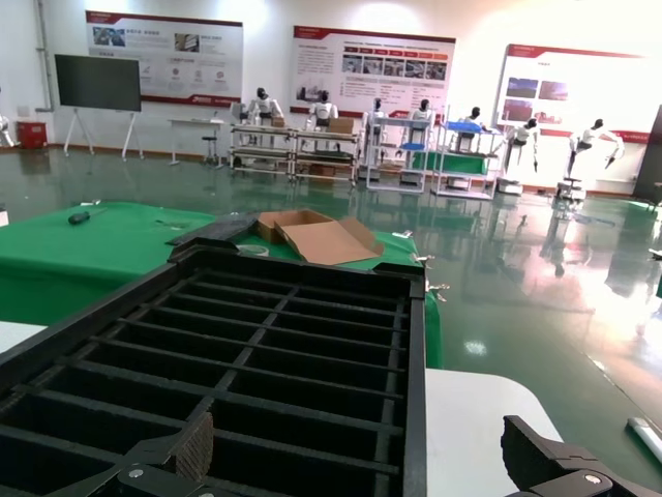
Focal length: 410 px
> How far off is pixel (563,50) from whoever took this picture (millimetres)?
The camera is 6379 mm from pixel (563,50).
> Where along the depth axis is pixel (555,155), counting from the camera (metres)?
That's 6.637 m.
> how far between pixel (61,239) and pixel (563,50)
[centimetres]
Just about 757.7 cm.
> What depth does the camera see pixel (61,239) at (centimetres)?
Its depth is about 108.0 cm.
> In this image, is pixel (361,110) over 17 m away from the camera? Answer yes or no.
No
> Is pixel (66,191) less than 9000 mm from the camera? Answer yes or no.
Yes
